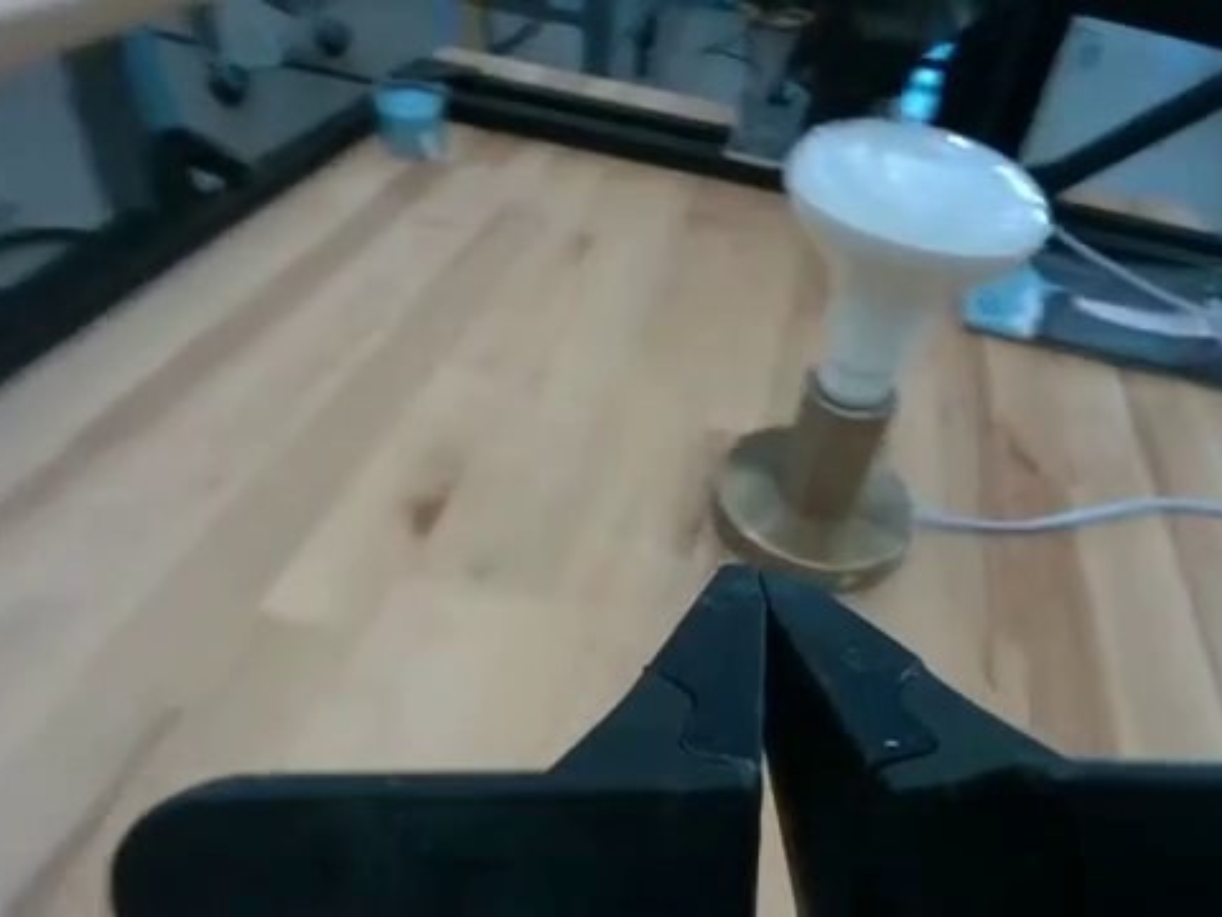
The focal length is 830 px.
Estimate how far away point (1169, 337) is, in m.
0.582
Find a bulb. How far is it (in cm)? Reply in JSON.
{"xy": [922, 212], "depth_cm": 27.4}
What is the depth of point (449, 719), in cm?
28.7
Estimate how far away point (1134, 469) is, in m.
0.472
